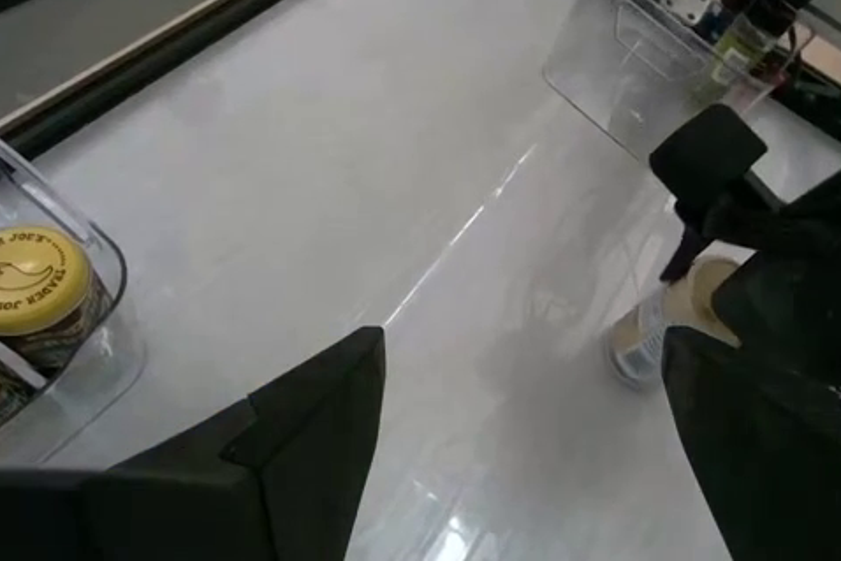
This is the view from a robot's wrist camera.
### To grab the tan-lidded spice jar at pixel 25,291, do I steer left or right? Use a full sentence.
With respect to the fingers, the tan-lidded spice jar at pixel 25,291 is located on the left.

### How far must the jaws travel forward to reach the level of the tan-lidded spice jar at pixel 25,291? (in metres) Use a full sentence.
Along where the gripper points, the separation between its tips and the tan-lidded spice jar at pixel 25,291 is 0.123 metres.

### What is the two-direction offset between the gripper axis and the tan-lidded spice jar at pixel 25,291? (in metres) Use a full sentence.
Move the gripper 0.202 metres to the left and 0.043 metres down.

